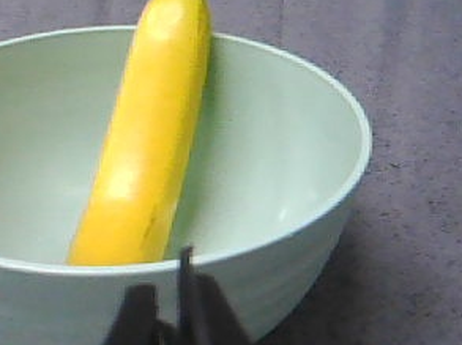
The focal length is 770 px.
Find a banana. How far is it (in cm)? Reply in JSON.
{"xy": [123, 229], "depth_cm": 32.2}
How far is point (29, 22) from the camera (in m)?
0.687
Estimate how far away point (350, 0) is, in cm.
73.0
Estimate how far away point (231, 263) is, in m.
0.237
